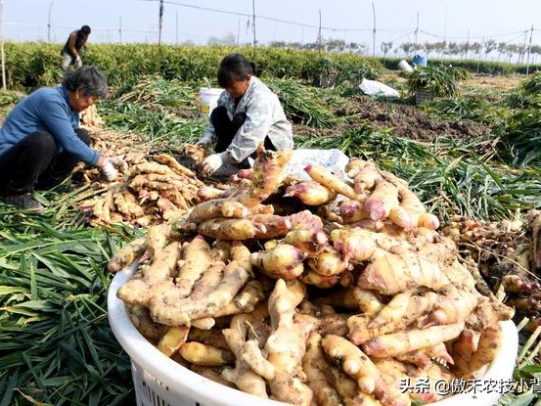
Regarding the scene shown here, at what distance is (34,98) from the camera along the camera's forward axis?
3.48 m

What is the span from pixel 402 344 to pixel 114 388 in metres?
1.14

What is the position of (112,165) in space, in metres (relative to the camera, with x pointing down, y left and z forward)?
(-0.30, 1.29, 3.87)

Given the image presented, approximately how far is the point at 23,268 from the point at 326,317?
1.60 m

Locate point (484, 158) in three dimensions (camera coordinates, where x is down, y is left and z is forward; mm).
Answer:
(-507, -2467, 5551)

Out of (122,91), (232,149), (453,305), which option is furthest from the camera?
(122,91)

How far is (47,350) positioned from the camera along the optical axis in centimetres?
191

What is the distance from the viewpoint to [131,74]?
14.3 meters

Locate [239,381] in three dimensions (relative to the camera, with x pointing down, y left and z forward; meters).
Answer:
(0.40, 0.07, 1.08)

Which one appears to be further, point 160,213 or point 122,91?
point 122,91

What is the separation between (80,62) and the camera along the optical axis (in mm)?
11566

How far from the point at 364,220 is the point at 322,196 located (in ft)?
0.52

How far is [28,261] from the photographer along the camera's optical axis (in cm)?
235

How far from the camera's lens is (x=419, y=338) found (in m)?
1.20

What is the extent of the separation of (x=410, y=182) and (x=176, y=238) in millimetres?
2655

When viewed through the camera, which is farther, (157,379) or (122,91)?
(122,91)

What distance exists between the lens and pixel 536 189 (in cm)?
386

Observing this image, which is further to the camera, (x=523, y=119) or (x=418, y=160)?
(x=523, y=119)

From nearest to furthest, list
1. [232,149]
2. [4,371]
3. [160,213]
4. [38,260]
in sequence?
[4,371] < [38,260] < [160,213] < [232,149]

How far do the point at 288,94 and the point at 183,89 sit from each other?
6.99ft

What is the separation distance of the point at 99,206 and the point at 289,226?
87.3 inches

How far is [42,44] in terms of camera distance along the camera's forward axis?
14.9 metres

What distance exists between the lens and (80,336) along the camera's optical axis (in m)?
1.94
